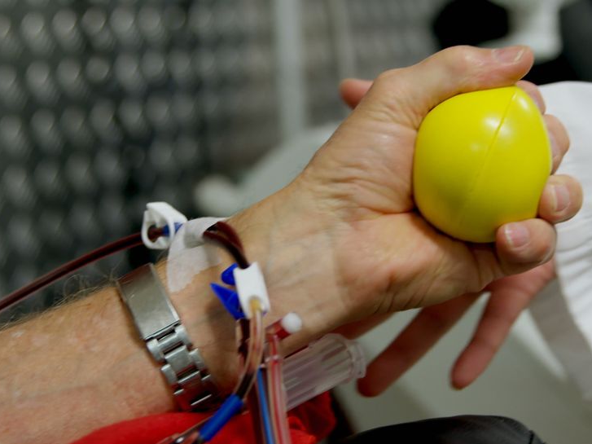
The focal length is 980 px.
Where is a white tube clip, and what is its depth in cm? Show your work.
Pixel: (252, 289)
Edges: (245, 268), (262, 314)
Size in pixels = √((262 - 245)² + (314 - 268)²) = 49 px
Physical size ≈ 1.8 cm
Depth = focal length × physical size / size in pixels = 980 × 1.8 / 49 = 36.0 cm
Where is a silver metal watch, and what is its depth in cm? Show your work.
Pixel: (167, 339)
Edges: (130, 272), (206, 409)
Size in pixels = √((206 - 130)² + (409 - 272)²) = 157 px
Physical size ≈ 6.7 cm
Depth = focal length × physical size / size in pixels = 980 × 6.7 / 157 = 41.8 cm
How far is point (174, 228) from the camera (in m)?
0.441
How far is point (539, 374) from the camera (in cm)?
58.9
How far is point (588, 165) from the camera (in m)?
0.496
